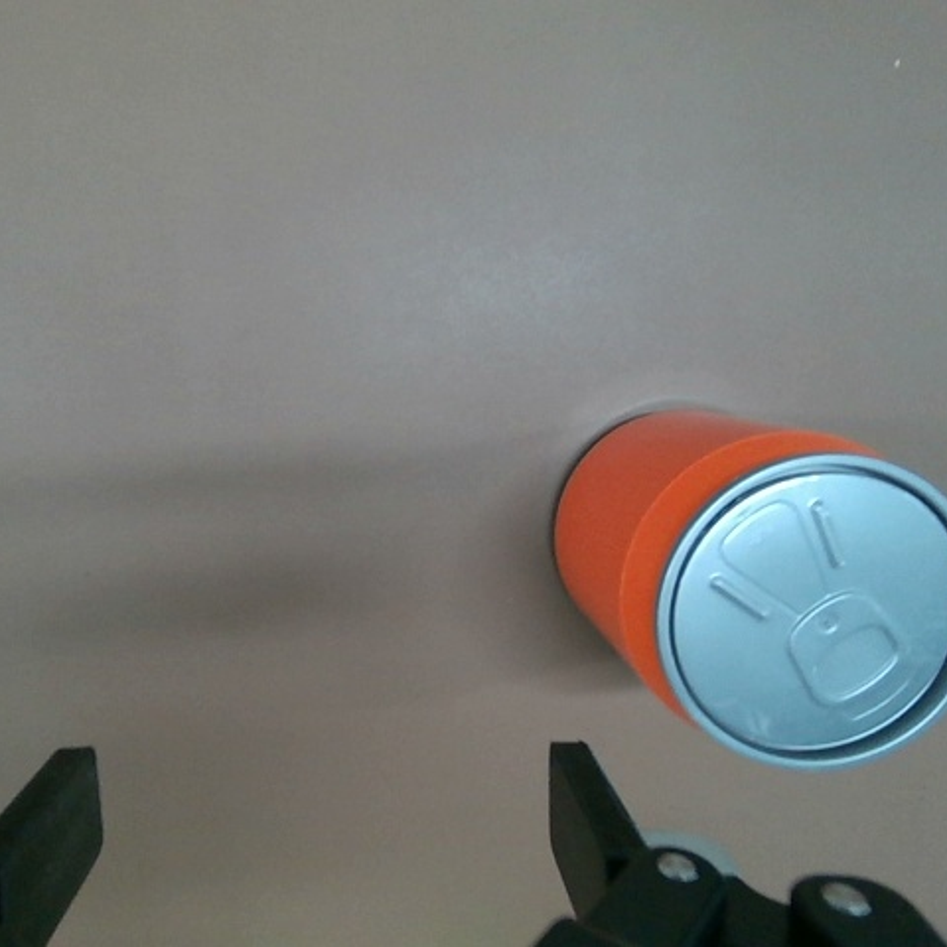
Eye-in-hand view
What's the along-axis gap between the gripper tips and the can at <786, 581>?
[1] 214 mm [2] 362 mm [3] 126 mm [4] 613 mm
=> [1] 214 mm
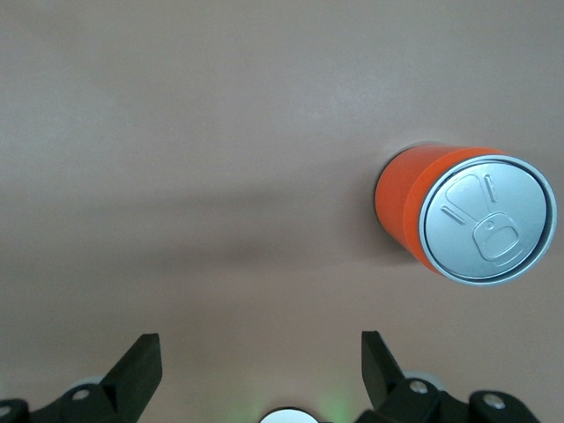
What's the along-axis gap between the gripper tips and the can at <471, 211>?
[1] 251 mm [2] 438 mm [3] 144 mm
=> [1] 251 mm
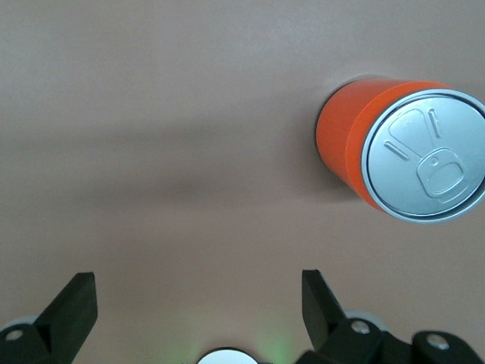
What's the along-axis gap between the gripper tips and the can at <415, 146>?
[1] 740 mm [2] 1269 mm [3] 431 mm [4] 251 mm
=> [4] 251 mm
